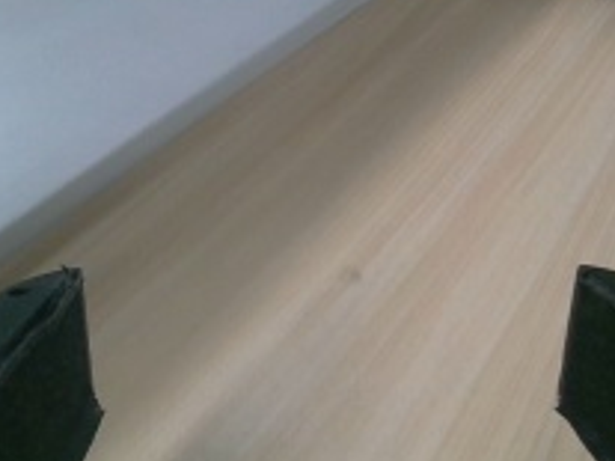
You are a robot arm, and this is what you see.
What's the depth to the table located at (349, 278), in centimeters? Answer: Roughly 18.3 cm.
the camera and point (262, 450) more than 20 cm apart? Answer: no
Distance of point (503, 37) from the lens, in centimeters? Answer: Depth: 27.7 cm.
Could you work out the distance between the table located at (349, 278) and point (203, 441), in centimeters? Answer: That's roughly 6.3 cm.
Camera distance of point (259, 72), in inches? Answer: Its depth is about 9.1 in.
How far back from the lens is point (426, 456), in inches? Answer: Somewhere near 6.1 in.
